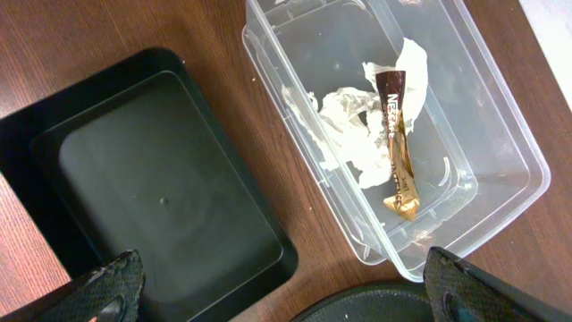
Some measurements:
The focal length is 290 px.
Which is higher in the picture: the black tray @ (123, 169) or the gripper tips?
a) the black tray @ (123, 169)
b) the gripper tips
a
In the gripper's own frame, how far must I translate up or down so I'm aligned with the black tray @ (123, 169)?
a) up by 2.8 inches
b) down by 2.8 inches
b
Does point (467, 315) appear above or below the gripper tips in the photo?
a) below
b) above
a
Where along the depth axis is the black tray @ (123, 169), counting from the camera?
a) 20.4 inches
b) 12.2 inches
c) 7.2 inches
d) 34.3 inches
b
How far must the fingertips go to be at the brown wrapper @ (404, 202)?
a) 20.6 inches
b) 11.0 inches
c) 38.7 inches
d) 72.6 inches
b
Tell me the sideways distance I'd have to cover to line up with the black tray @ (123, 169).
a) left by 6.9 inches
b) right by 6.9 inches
a
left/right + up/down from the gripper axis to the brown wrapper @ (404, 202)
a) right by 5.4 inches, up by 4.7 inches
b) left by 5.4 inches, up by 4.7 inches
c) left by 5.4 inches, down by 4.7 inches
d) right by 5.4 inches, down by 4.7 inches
d
